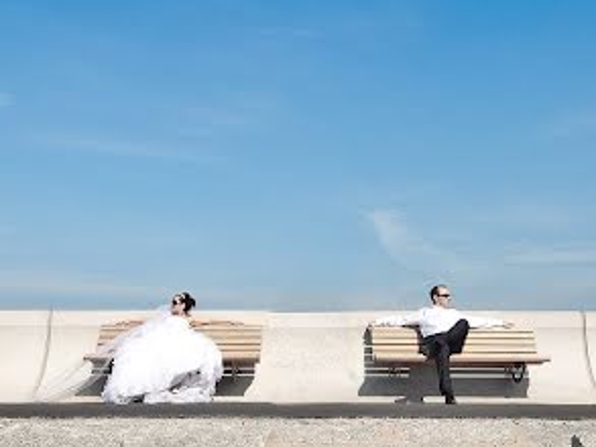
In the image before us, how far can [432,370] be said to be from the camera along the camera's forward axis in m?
9.62

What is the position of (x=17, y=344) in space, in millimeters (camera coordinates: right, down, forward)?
(-3393, 1462, 9774)

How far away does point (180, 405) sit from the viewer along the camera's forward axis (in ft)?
26.4

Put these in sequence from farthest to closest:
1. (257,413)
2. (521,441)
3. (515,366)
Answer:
(515,366), (257,413), (521,441)

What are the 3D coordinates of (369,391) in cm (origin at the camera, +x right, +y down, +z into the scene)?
(86, 199, 949)

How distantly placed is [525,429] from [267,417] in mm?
2344

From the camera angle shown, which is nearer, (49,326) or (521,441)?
(521,441)

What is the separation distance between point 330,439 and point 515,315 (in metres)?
4.12

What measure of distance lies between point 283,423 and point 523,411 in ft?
7.34

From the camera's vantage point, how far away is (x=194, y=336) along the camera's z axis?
8.83 metres

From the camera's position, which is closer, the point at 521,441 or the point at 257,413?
the point at 521,441

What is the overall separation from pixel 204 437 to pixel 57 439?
0.96m

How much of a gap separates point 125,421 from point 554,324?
5.29m

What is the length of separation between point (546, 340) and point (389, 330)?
1.94 meters

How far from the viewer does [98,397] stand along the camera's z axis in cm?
950

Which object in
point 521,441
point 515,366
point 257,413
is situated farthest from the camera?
point 515,366

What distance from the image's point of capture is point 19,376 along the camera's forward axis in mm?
9606

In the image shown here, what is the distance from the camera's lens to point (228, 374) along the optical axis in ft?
31.4

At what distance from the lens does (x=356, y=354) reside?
9.69 m

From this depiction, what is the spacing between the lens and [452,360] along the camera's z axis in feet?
29.9

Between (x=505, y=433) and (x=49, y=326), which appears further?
(x=49, y=326)

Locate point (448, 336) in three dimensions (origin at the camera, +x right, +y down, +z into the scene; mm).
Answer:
(1662, 1233, 8723)

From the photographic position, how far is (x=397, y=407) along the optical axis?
24.4 ft
